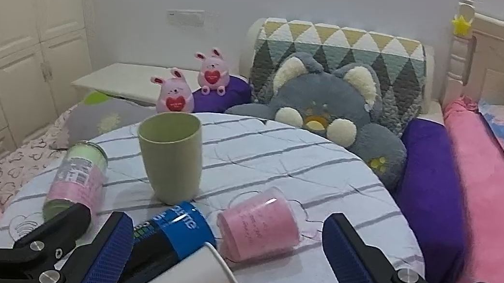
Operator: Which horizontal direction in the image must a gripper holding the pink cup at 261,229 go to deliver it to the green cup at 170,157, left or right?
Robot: left
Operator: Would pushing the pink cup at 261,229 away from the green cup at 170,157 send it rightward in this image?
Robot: yes
